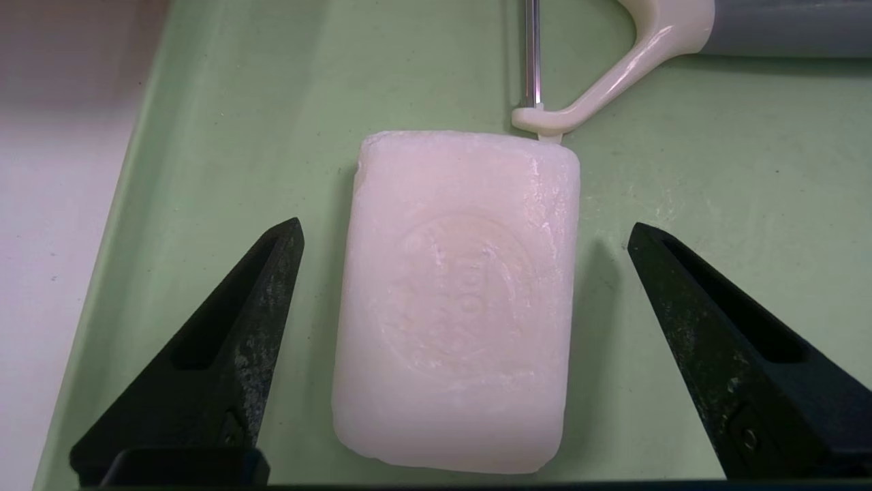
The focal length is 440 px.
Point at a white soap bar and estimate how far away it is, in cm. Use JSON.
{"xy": [457, 300], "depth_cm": 10.9}
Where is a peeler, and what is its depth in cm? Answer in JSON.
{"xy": [613, 75], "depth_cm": 13.2}
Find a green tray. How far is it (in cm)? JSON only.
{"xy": [238, 136], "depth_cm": 14.0}
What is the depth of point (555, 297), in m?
0.111
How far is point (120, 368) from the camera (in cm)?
13.4
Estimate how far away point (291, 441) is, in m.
0.133
